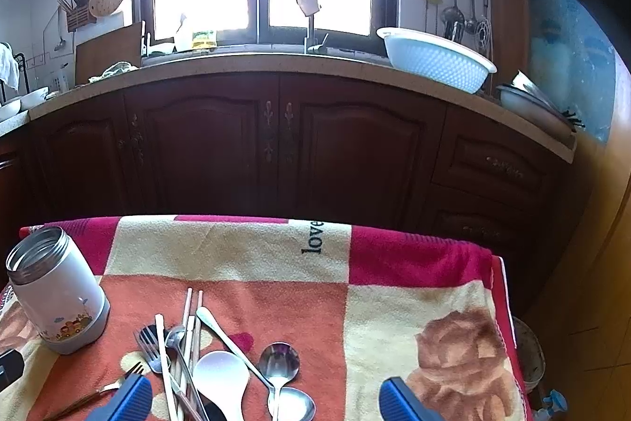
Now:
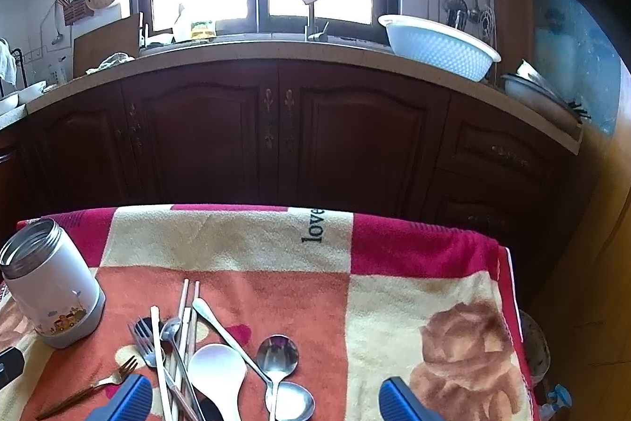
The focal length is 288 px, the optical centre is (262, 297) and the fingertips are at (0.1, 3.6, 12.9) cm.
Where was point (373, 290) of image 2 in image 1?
[370, 300]
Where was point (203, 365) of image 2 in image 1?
[207, 371]
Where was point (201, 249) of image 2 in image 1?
[204, 259]
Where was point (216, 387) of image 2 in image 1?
[220, 393]
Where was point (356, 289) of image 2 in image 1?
[354, 299]
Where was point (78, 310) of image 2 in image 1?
[84, 317]
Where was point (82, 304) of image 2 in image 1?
[88, 311]
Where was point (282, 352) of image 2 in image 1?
[283, 359]
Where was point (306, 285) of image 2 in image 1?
[306, 295]
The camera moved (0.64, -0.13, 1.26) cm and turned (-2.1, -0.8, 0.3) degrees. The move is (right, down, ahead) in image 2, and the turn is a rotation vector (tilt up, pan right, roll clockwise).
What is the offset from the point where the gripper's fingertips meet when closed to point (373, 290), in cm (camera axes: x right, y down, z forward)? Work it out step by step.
Same point in image 1: (370, 300)
Lens distortion: small
Without the rotation = (370, 300) rotated by (2.1, 0.8, -0.3) degrees = (375, 289)
Shift in x = 375 - 373 = 2 px, too small to triangulate
Estimated depth ≈ 32.6 cm
Right of the camera ≈ 13.2 cm
Down from the camera ≈ -0.7 cm
Offset = (right, down, depth) - fingertips = (13.2, -0.7, 32.6) - (0.1, 3.6, 12.9) = (13.1, -4.3, 19.7) cm
Between the fingers? no
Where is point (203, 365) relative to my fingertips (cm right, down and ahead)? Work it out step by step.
Same point in image 1: (207, 371)
Lens distortion: too large to triangulate
Estimated depth ≈ 26.9 cm
Right of the camera ≈ -5.7 cm
Down from the camera ≈ 6.6 cm
Offset = (right, down, depth) - fingertips = (-5.7, 6.6, 26.9) - (0.1, 3.6, 12.9) = (-5.8, 3.0, 14.0) cm
Between the fingers? no
